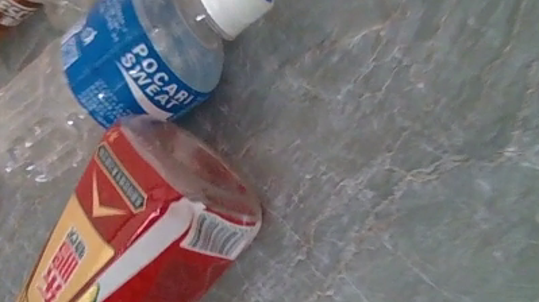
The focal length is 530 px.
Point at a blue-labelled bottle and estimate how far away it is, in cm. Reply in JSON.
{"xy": [145, 55], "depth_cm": 21.6}
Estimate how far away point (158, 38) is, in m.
0.214
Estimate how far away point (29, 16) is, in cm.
36.4
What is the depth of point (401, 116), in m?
0.208
